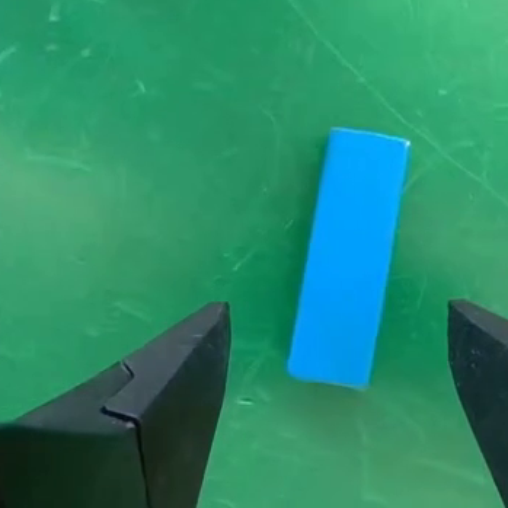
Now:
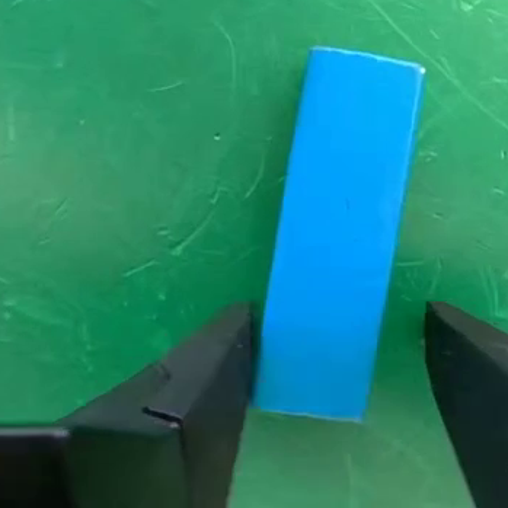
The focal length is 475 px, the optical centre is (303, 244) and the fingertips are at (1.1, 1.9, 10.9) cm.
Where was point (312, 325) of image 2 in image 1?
[332, 317]
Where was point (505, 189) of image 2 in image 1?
[473, 222]
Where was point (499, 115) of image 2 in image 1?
[468, 168]
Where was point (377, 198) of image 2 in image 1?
[376, 230]
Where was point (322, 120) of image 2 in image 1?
[338, 178]
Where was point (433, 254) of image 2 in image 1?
[420, 268]
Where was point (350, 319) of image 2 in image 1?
[358, 315]
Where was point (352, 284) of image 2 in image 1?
[359, 292]
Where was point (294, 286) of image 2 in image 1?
[320, 290]
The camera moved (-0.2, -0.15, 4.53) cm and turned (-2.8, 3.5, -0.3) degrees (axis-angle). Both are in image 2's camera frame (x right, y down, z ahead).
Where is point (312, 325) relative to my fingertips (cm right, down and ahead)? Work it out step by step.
Same point in image 1: (332, 317)
Lens distortion: small
Corrected for the turn = (332, 317) rotated by (2.8, -3.5, 0.3) degrees = (303, 293)
Disparity in y = 293 - 325 = -32 px
Pixels from centre = 293 - 244 = 49 px
Depth = (focal length * move down - pixels from centre * move ahead) / disparity = (475 * (-0.15) - 49 * 4.53) / (-32) = (-71.25 - 221.97) / (-32) = -293.22 / (-32) = 9.2 cm
Right of the camera = (x - centre x) * depth / focal length = (312 - 303) * 9.2 / 475 = 0.2 cm
Down from the camera = (y - centre y) * depth / focal length = (325 - 244) * 9.2 / 475 = 1.6 cm
From the fingertips = (right, down, depth) - fingertips = (0.2, 1.6, 9.2) - (1.1, 1.9, 10.9) = (-0.9, -0.3, -1.7) cm
If I closed now, would that point be between the fingertips? yes
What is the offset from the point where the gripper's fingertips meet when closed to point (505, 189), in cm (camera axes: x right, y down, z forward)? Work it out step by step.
Same point in image 1: (473, 222)
Lens distortion: small
Corrected for the turn = (473, 222) rotated by (2.8, -3.5, 0.3) degrees = (442, 200)
Disparity in x = 442 - 505 = -63 px
Pixels from centre = 442 - 303 = 139 px
Depth = (focal length * move right - pixels from centre * move ahead) / disparity = (475 * (-0.2) - 139 * 4.53) / (-63) = (-95 - 629.67) / (-63) = -724.67 / (-63) = 11.5 cm
Right of the camera = (x - centre x) * depth / focal length = (505 - 303) * 11.5 / 475 = 4.9 cm
Down from the camera = (y - centre y) * depth / focal length = (189 - 244) * 11.5 / 475 = -1.3 cm
From the fingertips = (right, down, depth) - fingertips = (4.9, -1.3, 11.5) - (1.1, 1.9, 10.9) = (3.8, -3.2, 0.6) cm
If I closed now, would that point be between the fingertips? no
